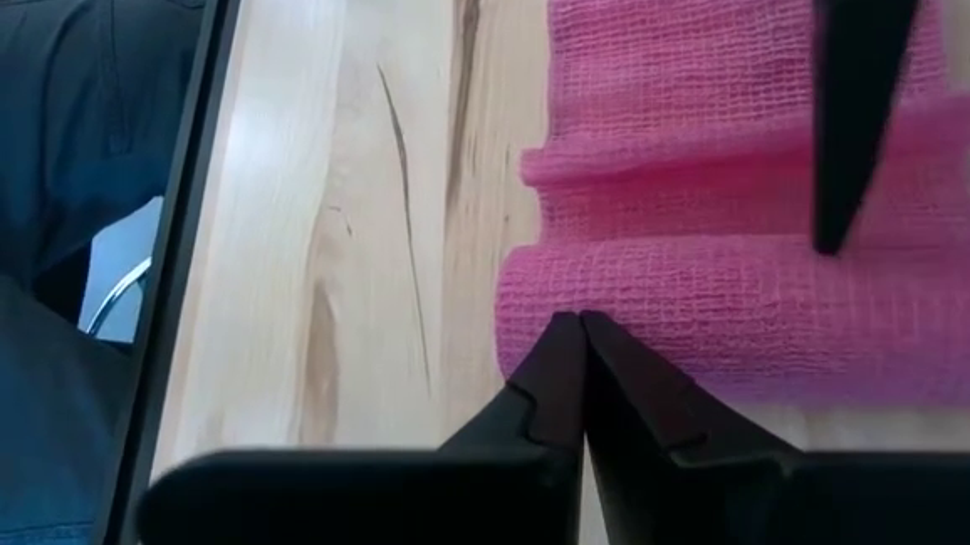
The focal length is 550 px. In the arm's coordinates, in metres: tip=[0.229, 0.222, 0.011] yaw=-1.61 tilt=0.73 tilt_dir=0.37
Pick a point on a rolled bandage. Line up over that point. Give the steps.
Rolled bandage: at (757, 309)
Where the gripper would land: (608, 347)
Error right in the picture ≈ 0.033 m
Error up in the picture ≈ 0.003 m
Picture right, in the arm's axes = (cos(yaw), sin(yaw)) = (cos(-1.61), sin(-1.61)) = (-0.039, -0.999)
Picture up, in the arm's axes = (-sin(yaw), cos(yaw)) = (0.999, -0.039)
Move = error right × picture right + error up × picture up = 0.033 × (-0.039, -0.999) + 0.003 × (0.999, -0.039) = (0.002, -0.033) m
New position = tip + move = (0.229, 0.222) + (0.002, -0.033) = (0.231, 0.189) m
Distance to move = √(0.002² + (-0.033)²) = 0.033 m
Lined up already (within 0.02 m)? 0.033 ≥ 0.02, so no
